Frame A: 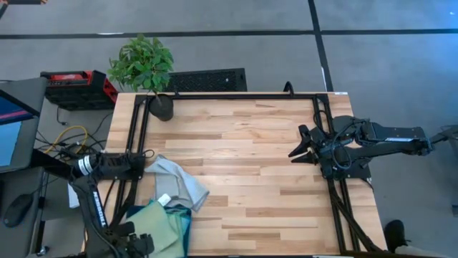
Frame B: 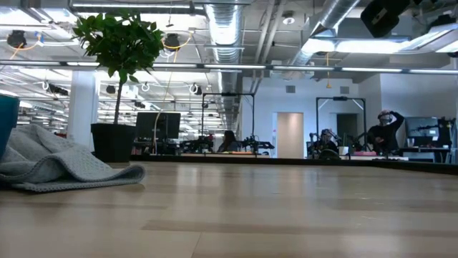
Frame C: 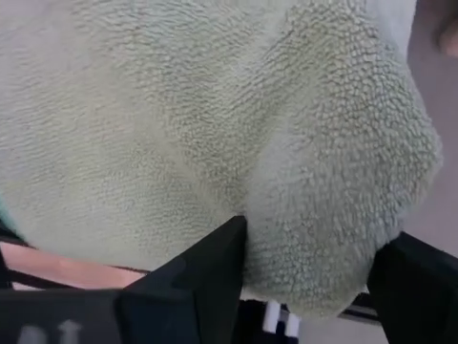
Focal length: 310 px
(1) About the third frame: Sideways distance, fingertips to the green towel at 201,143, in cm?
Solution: left 3.5 centimeters
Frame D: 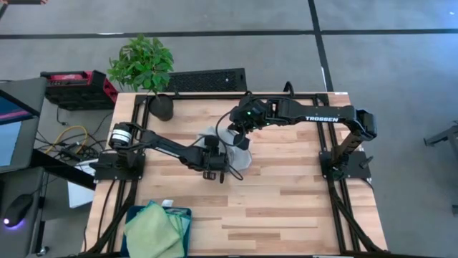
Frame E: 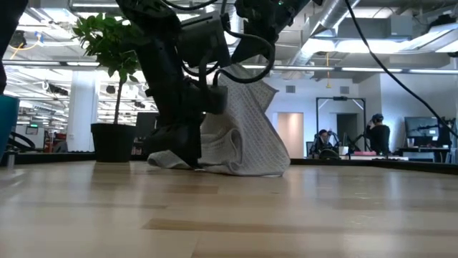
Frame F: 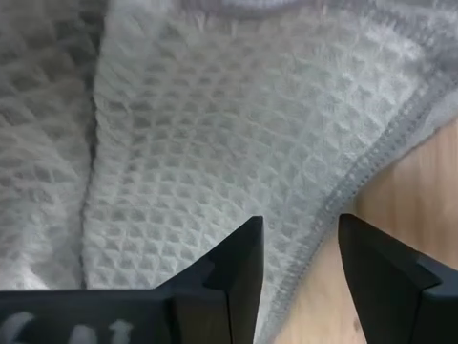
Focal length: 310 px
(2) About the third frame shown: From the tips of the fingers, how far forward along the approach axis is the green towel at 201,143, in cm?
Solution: approximately 1.0 centimeters
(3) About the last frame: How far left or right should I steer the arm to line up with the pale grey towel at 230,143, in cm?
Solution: left 2.6 centimeters
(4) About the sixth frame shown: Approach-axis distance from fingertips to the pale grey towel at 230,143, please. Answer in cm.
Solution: approximately 2.3 centimeters
